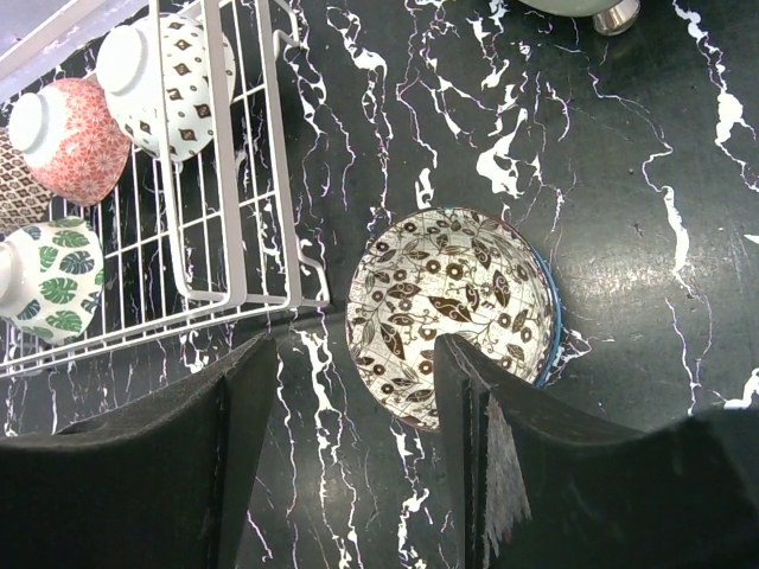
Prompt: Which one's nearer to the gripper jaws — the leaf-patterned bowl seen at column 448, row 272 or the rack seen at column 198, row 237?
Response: The leaf-patterned bowl

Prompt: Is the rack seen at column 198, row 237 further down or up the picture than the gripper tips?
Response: Up

